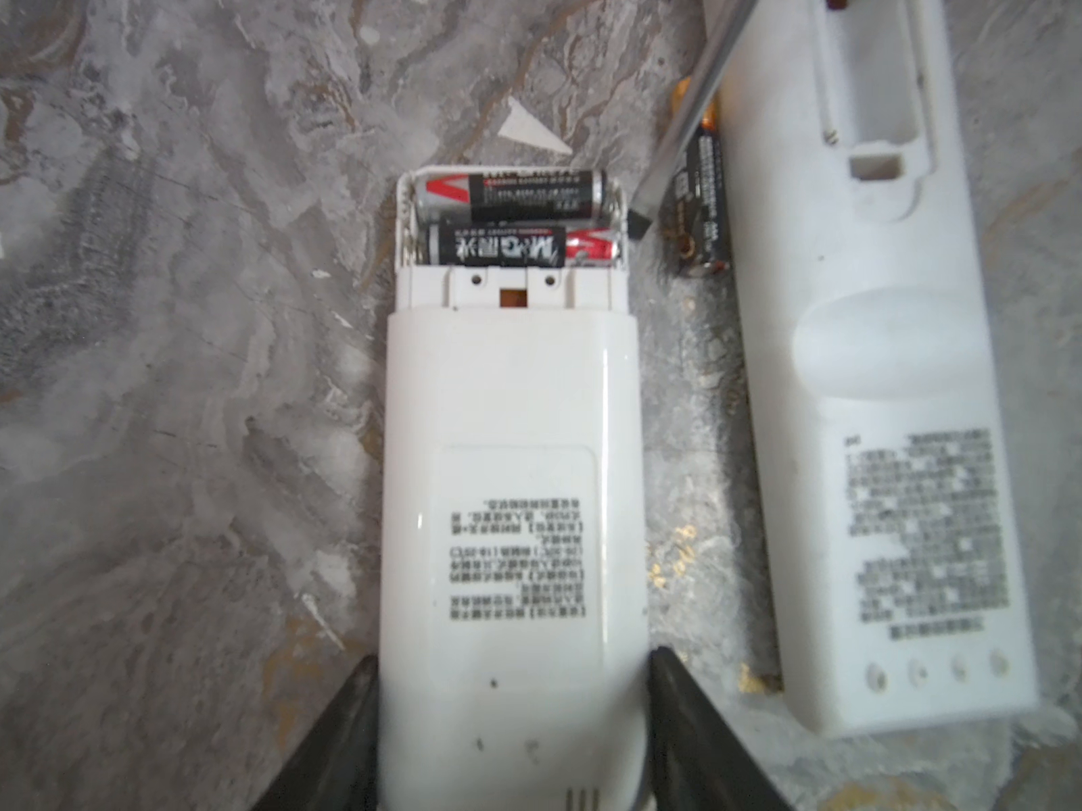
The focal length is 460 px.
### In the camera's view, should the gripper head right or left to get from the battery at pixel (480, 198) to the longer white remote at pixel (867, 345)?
right

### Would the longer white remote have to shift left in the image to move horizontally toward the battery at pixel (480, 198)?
yes

